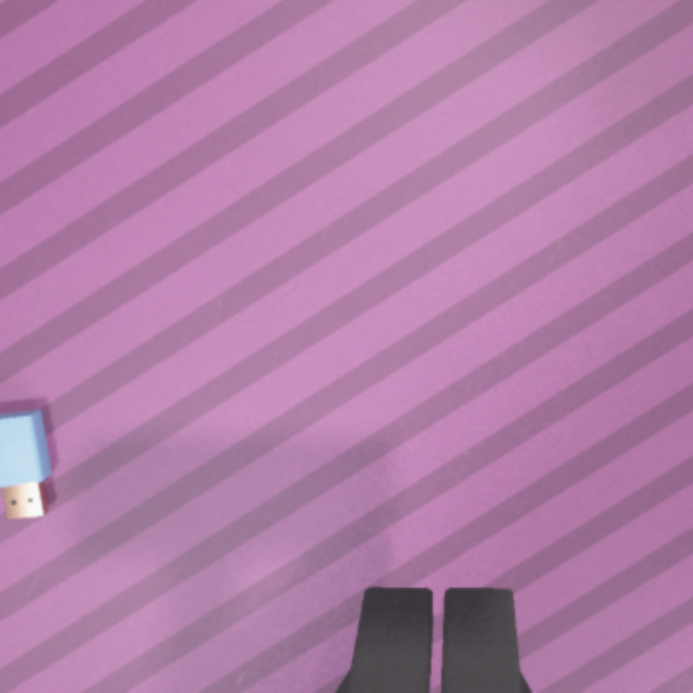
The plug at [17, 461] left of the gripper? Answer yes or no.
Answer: Yes.
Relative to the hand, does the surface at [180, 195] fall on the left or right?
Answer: left
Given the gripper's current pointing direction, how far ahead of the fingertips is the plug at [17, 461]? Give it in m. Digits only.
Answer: 0.134
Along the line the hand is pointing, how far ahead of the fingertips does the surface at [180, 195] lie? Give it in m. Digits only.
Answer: 0.162
